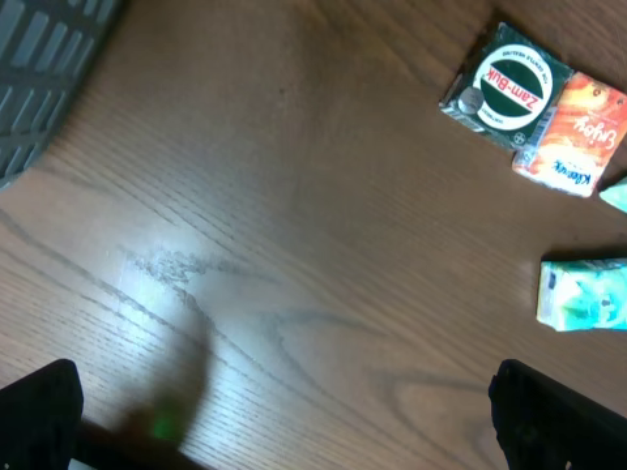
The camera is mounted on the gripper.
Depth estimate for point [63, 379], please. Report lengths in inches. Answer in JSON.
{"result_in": 3.5}
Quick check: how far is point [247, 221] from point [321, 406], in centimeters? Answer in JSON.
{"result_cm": 17.4}
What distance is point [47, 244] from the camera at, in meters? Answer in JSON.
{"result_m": 0.312}
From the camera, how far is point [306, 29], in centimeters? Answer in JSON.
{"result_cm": 29.8}
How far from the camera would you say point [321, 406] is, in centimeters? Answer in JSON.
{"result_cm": 36.6}
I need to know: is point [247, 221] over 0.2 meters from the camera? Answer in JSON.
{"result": true}
